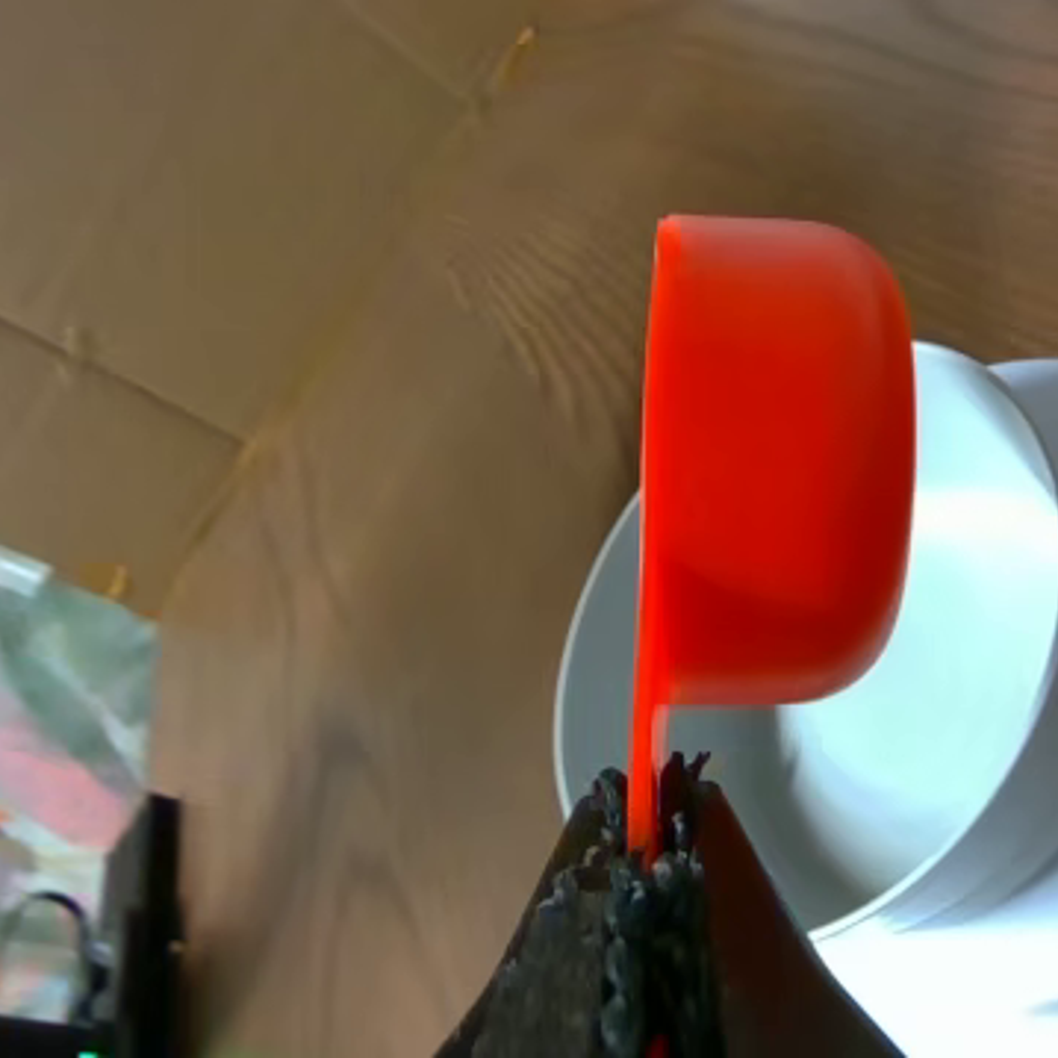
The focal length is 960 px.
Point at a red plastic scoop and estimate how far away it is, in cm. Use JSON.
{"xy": [782, 361], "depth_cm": 9.8}
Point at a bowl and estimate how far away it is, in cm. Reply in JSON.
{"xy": [912, 782], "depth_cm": 19.3}
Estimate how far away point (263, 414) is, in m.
0.921
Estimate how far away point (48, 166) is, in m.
0.775
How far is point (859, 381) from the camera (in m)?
0.098
